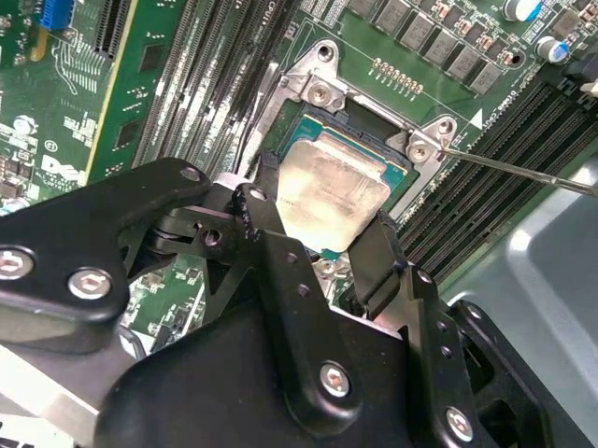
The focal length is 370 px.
Camera-wise, the cpu at <332, 191> or the spot at pixel <191, 325>, which is closer?
(A) the spot at pixel <191, 325> (B) the cpu at <332, 191>
B
How far off is the spot at pixel <55, 13> from the cpu at <332, 191>?
(A) 35.3 inches (B) 8.7 inches (C) 4.3 inches (D) 17.5 inches
C
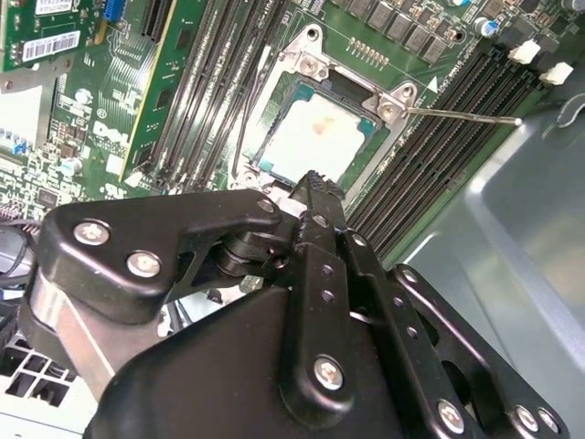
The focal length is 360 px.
Camera-wise, the spot at pixel <482, 378> or the spot at pixel <446, 51>, which is closer?
(A) the spot at pixel <446, 51> (B) the spot at pixel <482, 378>
B
How far off is the spot at pixel <240, 73> from the silvery cpu at <315, 137>?
(A) 8.0 inches (B) 4.0 inches (C) 16.3 inches (D) 1.9 inches
D
